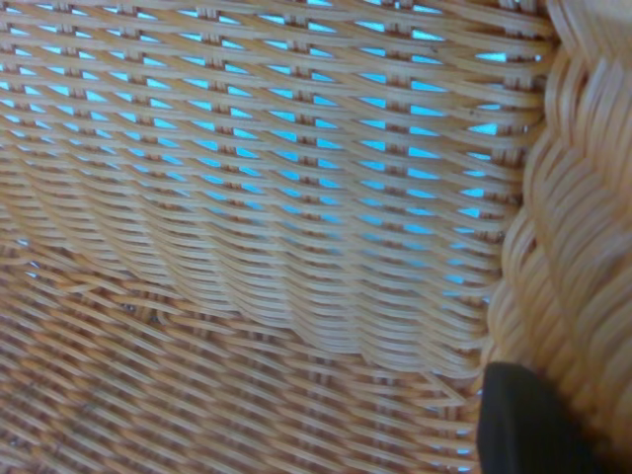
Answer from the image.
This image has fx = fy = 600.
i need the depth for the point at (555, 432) ~9.4 centimeters
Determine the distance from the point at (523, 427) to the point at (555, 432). ~0.5 centimeters
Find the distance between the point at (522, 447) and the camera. ~9.0 centimeters
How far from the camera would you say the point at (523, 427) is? ~9.6 centimeters
